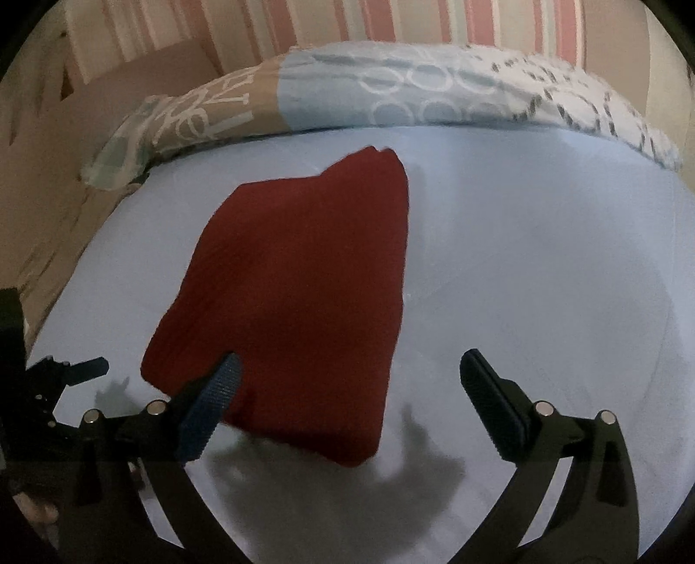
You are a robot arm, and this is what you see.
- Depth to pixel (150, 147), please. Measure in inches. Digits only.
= 26.1
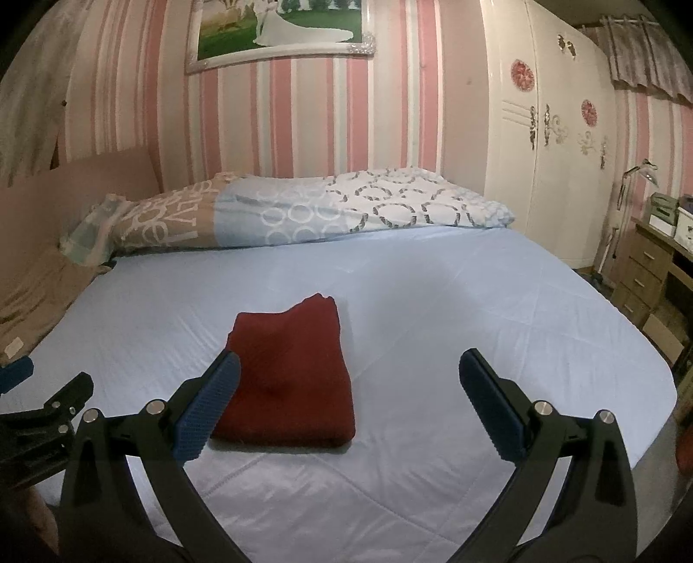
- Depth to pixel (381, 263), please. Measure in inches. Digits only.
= 31.2
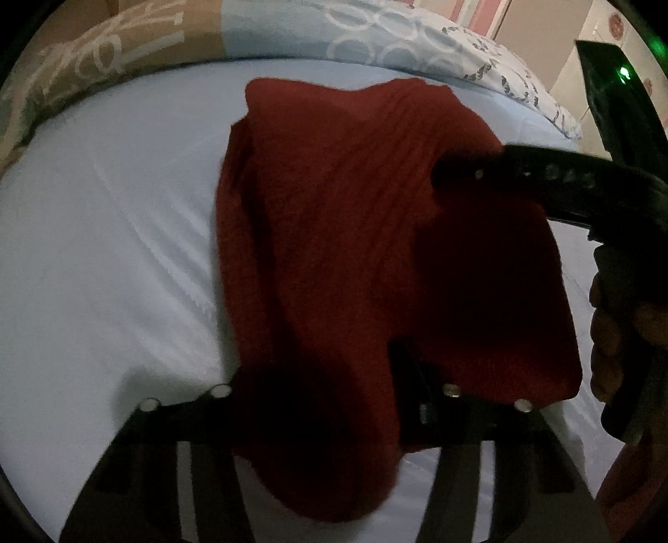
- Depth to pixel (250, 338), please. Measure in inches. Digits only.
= 4.0
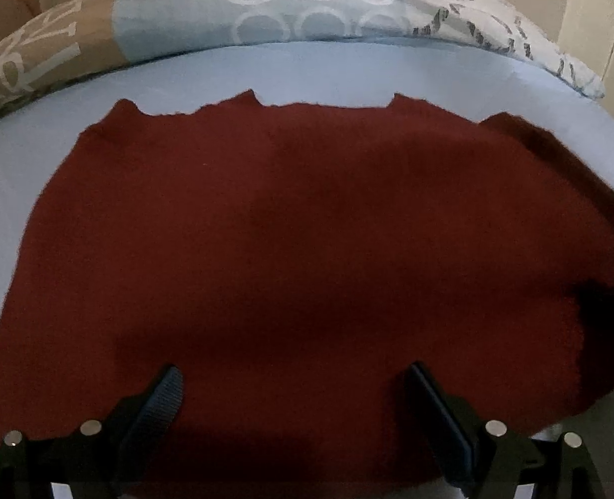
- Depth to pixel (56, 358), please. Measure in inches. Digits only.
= 3.7
